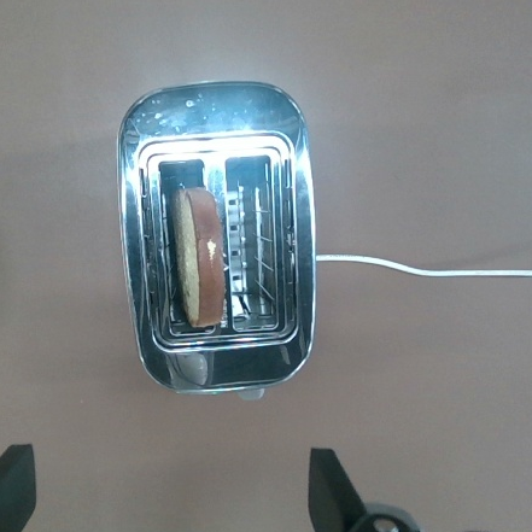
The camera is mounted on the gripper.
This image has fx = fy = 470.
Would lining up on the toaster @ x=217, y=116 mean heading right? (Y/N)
Y.
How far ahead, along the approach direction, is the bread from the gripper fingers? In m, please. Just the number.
0.161
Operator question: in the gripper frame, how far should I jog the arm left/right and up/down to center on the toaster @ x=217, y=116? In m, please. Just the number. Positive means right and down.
(0.020, -0.168)
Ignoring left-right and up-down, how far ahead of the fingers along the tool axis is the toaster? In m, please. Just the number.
0.212
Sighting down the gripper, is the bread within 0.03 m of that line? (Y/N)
N.
